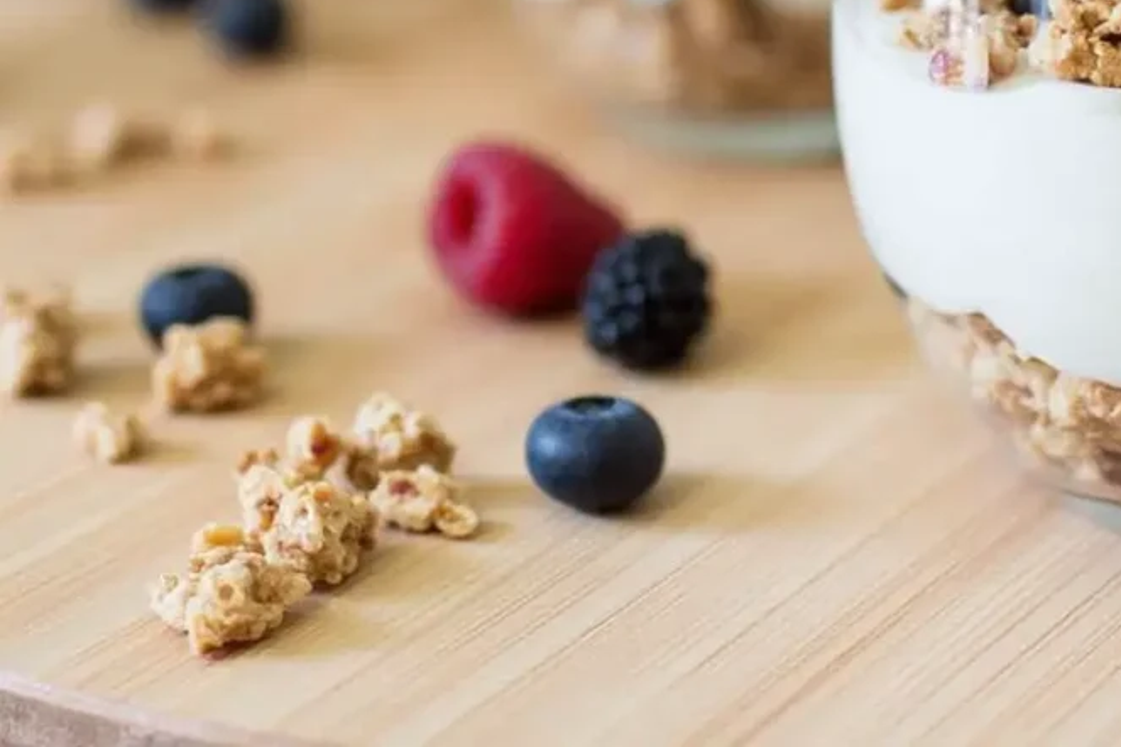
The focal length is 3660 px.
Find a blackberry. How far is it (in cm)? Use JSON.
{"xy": [646, 299], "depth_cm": 44.0}
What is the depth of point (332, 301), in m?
0.466
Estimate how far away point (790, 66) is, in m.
0.506
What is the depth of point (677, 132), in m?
0.519
